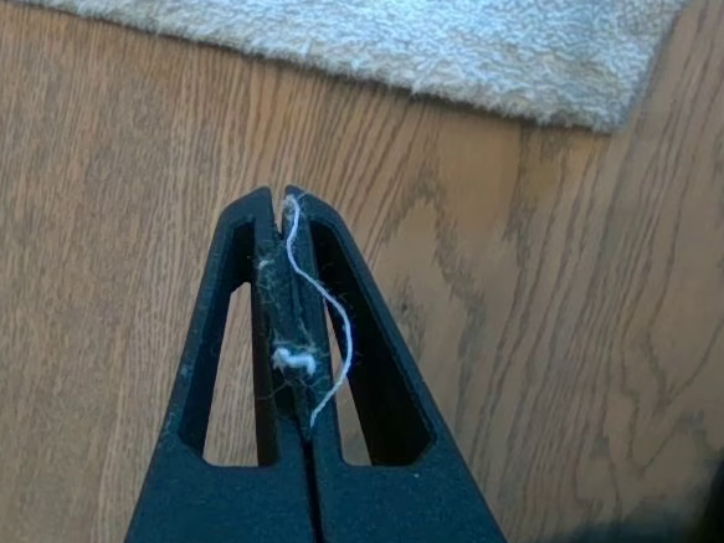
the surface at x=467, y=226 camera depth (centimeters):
47
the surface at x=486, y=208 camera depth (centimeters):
47
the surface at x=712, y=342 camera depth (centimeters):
53
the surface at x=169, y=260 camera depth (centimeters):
46
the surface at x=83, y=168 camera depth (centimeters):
43
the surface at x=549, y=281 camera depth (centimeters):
50
